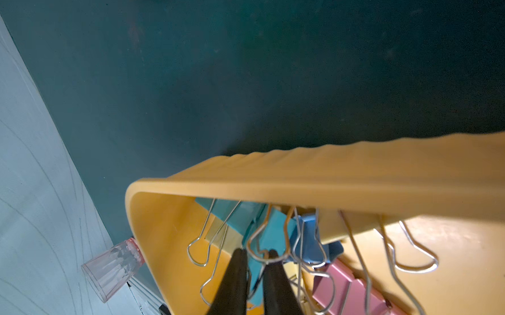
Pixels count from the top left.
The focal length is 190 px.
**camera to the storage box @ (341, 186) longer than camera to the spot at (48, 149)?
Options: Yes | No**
No

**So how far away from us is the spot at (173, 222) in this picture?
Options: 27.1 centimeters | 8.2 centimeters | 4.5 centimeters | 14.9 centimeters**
14.9 centimeters

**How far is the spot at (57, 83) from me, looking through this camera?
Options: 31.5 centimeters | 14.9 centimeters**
31.5 centimeters

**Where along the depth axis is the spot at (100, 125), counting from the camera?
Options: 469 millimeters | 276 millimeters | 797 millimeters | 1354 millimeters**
276 millimeters

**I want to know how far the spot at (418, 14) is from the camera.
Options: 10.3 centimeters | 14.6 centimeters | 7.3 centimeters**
7.3 centimeters

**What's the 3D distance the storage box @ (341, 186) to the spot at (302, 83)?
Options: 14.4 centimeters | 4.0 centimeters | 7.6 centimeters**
7.6 centimeters

